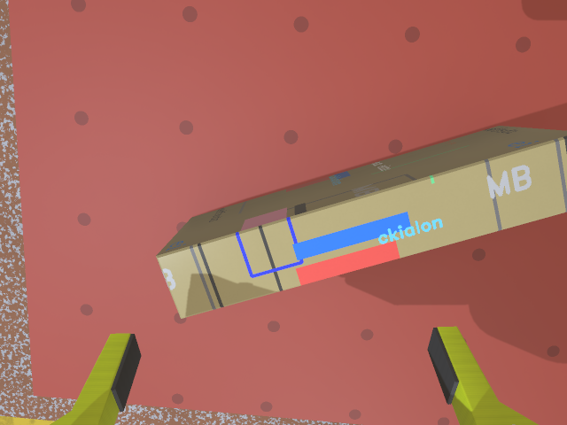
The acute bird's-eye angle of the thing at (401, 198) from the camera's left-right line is 17 deg.
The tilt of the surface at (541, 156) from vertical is 90 deg.
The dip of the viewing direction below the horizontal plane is 76 deg.
